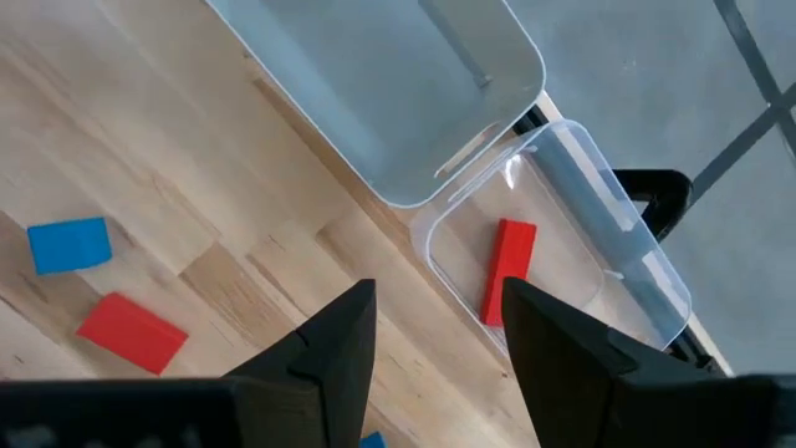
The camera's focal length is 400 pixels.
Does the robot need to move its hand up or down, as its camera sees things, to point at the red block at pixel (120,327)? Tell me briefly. Move the hand down.
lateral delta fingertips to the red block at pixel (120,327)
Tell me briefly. 211mm to the left, approximately.
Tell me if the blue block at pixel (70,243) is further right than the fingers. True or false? False
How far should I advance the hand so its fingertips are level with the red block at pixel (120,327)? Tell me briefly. I'd say 140mm.
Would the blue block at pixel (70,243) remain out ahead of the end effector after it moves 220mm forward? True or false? False
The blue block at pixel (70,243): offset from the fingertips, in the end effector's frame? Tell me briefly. Move the gripper 220mm to the left, 42mm down and 132mm forward.
